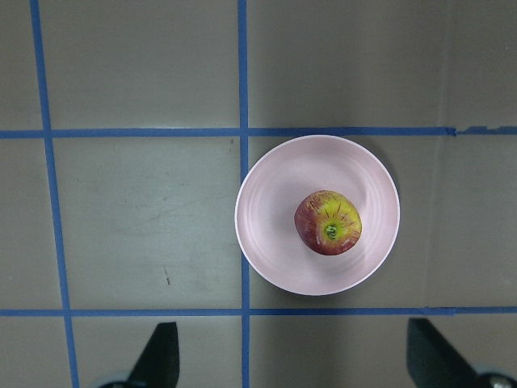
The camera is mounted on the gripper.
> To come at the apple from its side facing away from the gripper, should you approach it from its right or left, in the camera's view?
right
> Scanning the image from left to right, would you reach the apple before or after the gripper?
after
